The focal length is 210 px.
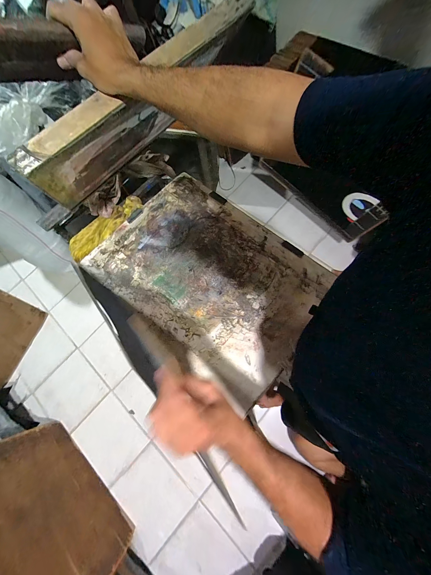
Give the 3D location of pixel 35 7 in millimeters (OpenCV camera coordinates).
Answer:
(-1026, -1594, 1210)

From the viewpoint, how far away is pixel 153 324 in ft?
2.368

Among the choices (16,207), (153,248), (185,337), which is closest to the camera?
(185,337)

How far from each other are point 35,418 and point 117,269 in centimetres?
139.7

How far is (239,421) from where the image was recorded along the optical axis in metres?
0.280

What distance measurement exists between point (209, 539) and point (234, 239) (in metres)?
1.586

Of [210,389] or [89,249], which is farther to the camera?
[89,249]

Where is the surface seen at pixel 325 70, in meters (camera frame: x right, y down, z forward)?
(0.468, -0.919, 0.900)

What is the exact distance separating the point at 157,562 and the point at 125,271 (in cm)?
157.5

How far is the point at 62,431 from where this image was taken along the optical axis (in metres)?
1.338

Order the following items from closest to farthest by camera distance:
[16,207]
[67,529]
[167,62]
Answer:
[167,62] < [67,529] < [16,207]

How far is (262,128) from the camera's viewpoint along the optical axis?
0.868 ft

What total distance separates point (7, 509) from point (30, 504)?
9.0 centimetres

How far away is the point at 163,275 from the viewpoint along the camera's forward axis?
2.524ft

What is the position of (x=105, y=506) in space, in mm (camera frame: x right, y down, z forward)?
(-603, 1196, 1160)

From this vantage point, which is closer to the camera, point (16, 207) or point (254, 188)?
point (16, 207)

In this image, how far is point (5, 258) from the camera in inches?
68.78

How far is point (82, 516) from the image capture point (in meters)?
1.036

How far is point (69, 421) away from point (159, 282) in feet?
4.419

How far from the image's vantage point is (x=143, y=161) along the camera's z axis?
2.918 ft

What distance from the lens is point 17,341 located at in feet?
5.117

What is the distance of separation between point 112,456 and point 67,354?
75.0cm

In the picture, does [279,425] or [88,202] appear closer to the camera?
[88,202]
